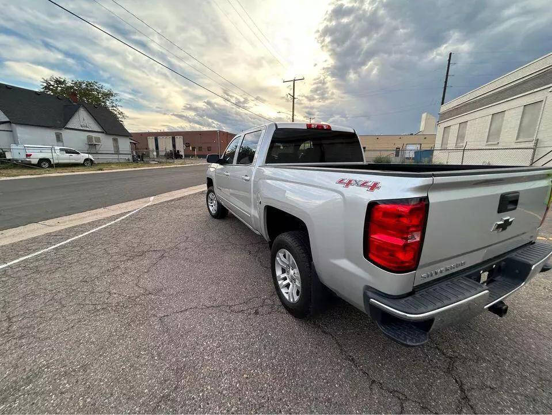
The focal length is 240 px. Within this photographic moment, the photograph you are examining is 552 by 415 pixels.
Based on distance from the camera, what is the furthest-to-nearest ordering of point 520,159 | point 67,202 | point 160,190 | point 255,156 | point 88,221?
point 520,159, point 160,190, point 67,202, point 88,221, point 255,156

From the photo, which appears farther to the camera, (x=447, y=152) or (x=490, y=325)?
(x=447, y=152)

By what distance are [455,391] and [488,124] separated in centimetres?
2029

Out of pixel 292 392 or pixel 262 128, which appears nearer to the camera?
pixel 292 392

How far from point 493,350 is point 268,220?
2.39 m

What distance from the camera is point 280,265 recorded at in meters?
2.65

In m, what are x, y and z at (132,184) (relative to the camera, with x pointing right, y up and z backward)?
(-7.31, 1.16, -12.19)

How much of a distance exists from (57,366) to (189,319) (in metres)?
1.00

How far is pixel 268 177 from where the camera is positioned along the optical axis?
285 cm

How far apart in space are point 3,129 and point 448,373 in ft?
122

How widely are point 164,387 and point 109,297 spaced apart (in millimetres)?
1596

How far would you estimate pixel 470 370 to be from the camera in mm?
1825

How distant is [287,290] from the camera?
8.54 feet

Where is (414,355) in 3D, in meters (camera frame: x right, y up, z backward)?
(1.15, -1.23, -1.99)

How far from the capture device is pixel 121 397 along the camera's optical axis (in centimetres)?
164

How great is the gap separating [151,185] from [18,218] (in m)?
6.08

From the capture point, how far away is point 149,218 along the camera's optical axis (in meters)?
6.02

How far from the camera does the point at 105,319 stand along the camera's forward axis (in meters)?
2.42

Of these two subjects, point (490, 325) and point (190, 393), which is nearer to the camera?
point (190, 393)

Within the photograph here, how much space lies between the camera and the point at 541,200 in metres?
2.09

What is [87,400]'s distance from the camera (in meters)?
1.63

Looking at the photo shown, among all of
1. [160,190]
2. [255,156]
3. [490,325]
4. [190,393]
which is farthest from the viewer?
[160,190]

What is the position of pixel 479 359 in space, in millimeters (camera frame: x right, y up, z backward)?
(1624, -1217, -1917)
